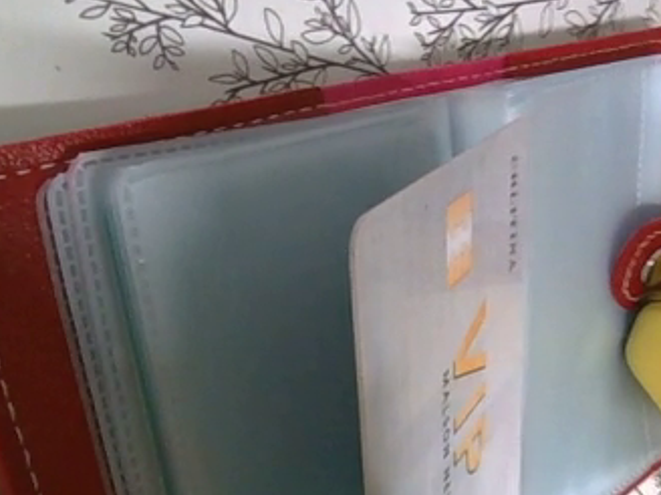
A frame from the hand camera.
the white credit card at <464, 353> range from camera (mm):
109
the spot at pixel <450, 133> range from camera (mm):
123
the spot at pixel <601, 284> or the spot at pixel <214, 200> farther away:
spot at pixel <601, 284>
